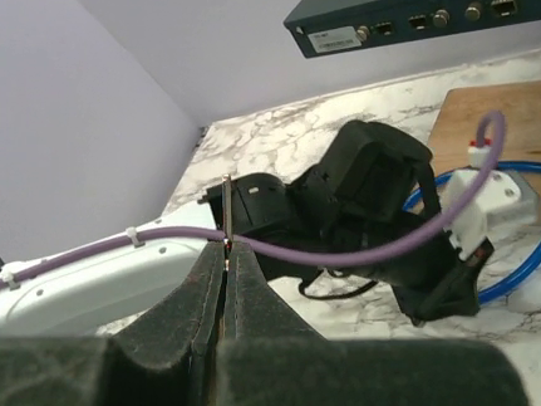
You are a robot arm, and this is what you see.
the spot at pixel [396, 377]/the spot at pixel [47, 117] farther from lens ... spot at pixel [47, 117]
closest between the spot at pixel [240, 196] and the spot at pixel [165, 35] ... spot at pixel [240, 196]
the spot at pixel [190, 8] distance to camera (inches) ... 34.9
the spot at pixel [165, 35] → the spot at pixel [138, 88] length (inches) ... 5.8
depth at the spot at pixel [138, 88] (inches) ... 41.7
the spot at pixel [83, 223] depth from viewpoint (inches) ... 36.9
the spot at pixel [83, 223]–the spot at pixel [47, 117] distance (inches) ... 8.3
